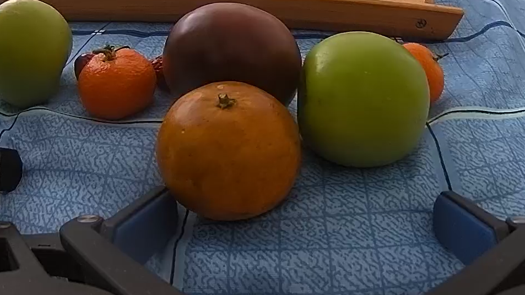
Q1. Which item is narrower across in real life, the green fruit @ (361,107) or the mandarin?
A1. the mandarin

Q2. Which side is the mandarin on compared to the dark fruit @ (232,57) in the image, right or left?
A2. left

Q3. Compared to the mandarin, does the green fruit @ (361,107) lie to the left or the right in this wrist-camera image?
A3. right

